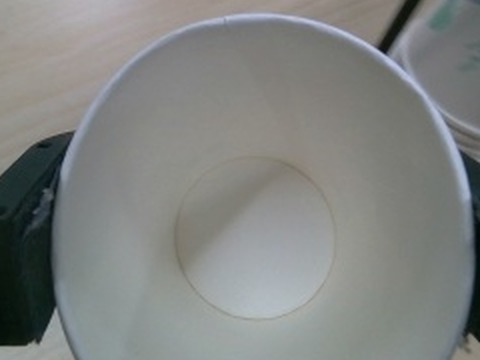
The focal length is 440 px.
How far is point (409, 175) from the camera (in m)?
0.08
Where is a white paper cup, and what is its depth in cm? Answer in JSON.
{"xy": [261, 221], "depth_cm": 11.0}
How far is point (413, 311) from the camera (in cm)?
7.6
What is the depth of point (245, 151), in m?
0.11
